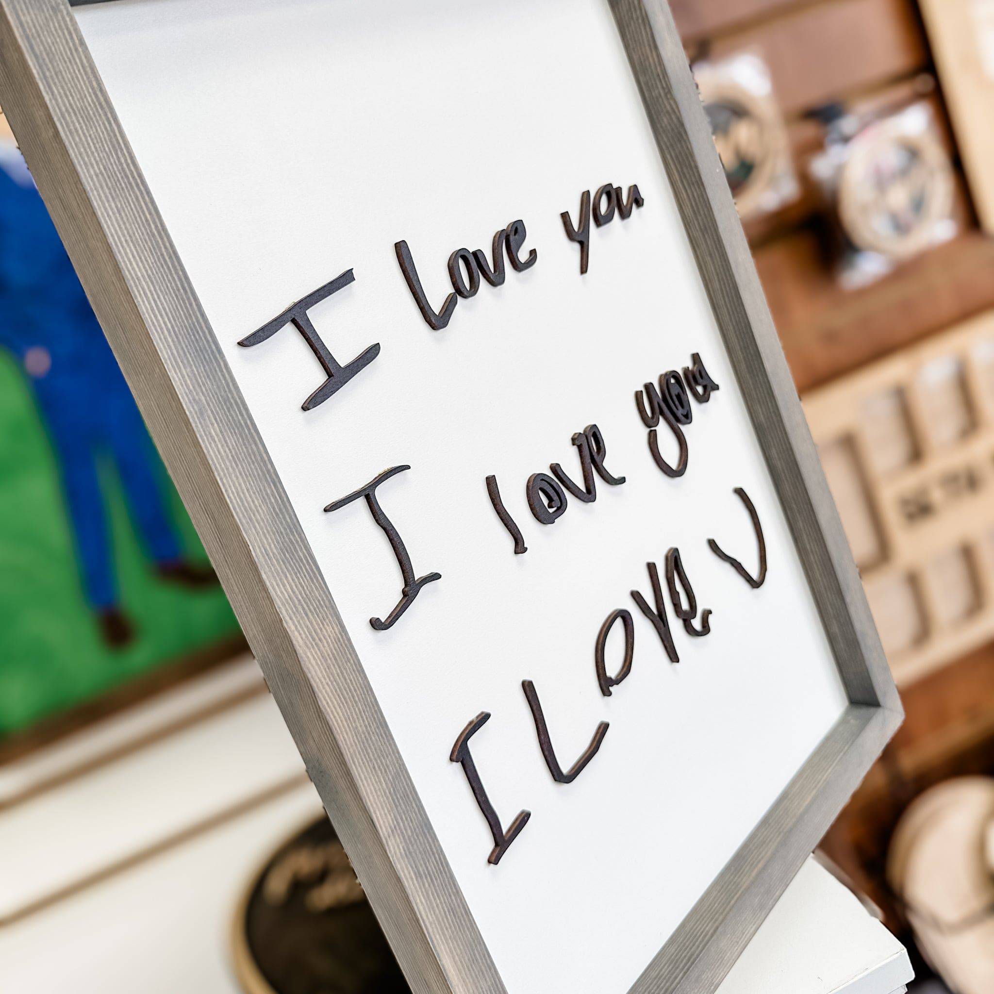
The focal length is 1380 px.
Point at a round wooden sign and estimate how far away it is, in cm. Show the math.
Pixel: (895, 190)
Edge pixels: (885, 255), (899, 120)
Apparent span = √((899 − 885)² + (255 − 120)²) = 136 px
True span ≈ 9.5 cm
Distance = focal length × true span / apparent span = 1380 × 9.5 / 136 = 96.4 cm
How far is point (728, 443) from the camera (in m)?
0.598
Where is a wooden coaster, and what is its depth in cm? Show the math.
Pixel: (743, 137)
Edge pixels: (706, 64), (761, 209)
Apparent span = √((761 − 706)² + (209 − 64)²) = 155 px
True span ≈ 10.7 cm
Distance = focal length × true span / apparent span = 1380 × 10.7 / 155 = 95.3 cm
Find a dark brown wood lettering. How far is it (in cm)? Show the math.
Pixel: (395, 544)
Edge pixels: (371, 480), (406, 607)
Apparent span = √((406 − 371)² + (607 − 480)²) = 132 px
True span ≈ 4.8 cm
Distance = focal length × true span / apparent span = 1380 × 4.8 / 132 = 50.2 cm
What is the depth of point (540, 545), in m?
0.537
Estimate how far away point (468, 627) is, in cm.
51.7
